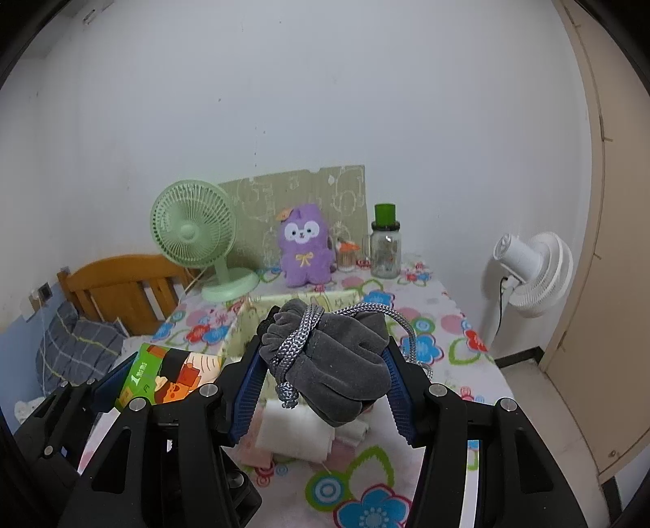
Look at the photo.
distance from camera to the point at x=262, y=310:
428mm
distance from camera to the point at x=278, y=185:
665mm
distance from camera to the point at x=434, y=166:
628mm
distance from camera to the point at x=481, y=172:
622mm
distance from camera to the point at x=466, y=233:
719mm
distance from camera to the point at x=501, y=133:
551mm
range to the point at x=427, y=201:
678mm
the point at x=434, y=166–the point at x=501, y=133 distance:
293mm
